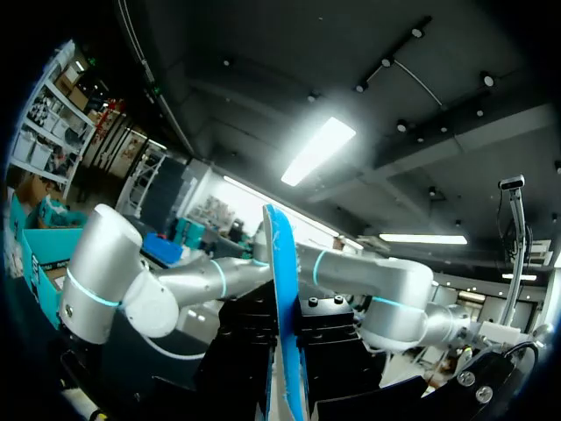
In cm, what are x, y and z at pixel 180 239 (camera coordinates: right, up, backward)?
(-110.6, -24.4, -171.3)

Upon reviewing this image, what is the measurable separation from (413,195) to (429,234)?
1.202 meters

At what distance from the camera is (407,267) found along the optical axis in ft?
0.967

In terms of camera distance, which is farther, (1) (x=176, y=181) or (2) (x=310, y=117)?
(2) (x=310, y=117)

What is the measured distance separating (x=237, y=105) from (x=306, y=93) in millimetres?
1356

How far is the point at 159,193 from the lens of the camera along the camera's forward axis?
5.052 feet

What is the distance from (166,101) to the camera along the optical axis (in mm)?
2607

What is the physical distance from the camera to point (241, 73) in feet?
6.589

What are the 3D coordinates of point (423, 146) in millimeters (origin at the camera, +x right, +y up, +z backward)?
(1490, 751, -1487)

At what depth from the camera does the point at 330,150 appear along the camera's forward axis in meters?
2.157

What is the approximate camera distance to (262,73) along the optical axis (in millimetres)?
1907

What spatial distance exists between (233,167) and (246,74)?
271.3 cm

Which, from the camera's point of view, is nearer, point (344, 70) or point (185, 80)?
point (344, 70)

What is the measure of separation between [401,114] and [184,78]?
3495mm

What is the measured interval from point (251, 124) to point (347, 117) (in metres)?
1.837

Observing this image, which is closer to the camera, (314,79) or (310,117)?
(314,79)

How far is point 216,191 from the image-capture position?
4.592 meters

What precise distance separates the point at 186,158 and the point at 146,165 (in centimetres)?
121.7

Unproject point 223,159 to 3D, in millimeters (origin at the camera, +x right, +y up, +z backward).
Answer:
(-1615, 1480, -4525)

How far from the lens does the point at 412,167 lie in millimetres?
1833

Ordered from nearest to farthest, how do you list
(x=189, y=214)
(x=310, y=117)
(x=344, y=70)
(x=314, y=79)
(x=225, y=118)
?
(x=344, y=70) → (x=314, y=79) → (x=310, y=117) → (x=225, y=118) → (x=189, y=214)

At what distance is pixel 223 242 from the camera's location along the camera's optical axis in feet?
7.131

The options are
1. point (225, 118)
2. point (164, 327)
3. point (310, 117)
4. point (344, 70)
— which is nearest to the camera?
point (164, 327)
